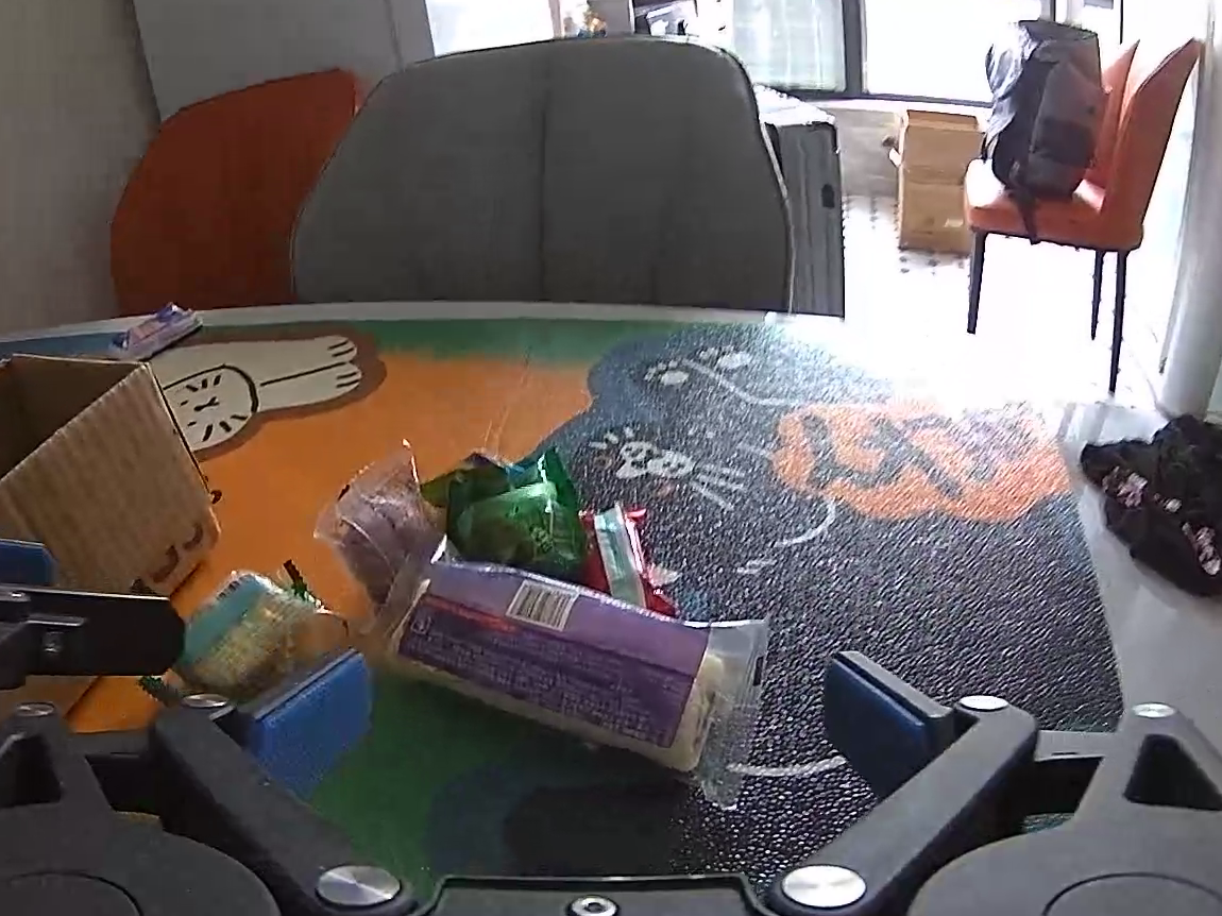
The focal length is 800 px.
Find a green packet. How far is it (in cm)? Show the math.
Location: (507, 511)
Endpoints: (446, 523), (578, 513)
Size in pixels = √((578 - 446)² + (523 - 513)²) = 132 px
True size ≈ 5.4 cm
Depth = focal length × true size / size in pixels = 800 × 5.4 / 132 = 32.7 cm
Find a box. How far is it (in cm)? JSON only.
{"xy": [58, 454], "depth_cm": 26.3}
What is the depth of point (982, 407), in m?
0.386
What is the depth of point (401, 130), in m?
0.704
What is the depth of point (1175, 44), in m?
1.143
